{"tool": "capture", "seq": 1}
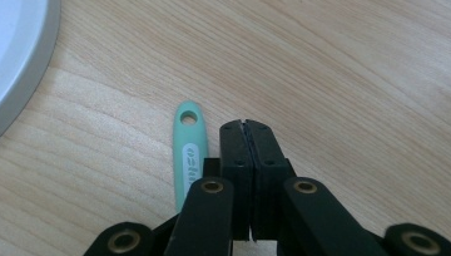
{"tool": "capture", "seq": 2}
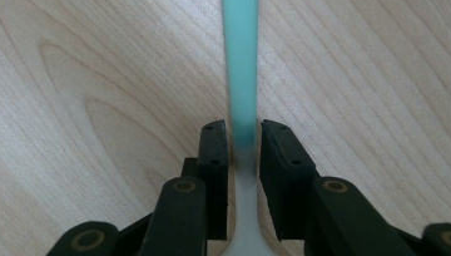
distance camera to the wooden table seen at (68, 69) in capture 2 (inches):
4
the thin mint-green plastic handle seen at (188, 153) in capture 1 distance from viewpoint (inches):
5
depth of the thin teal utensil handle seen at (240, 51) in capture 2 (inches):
4
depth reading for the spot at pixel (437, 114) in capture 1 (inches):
6
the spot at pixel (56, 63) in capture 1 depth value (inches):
5
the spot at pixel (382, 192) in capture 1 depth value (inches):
5
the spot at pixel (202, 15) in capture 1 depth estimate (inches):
6
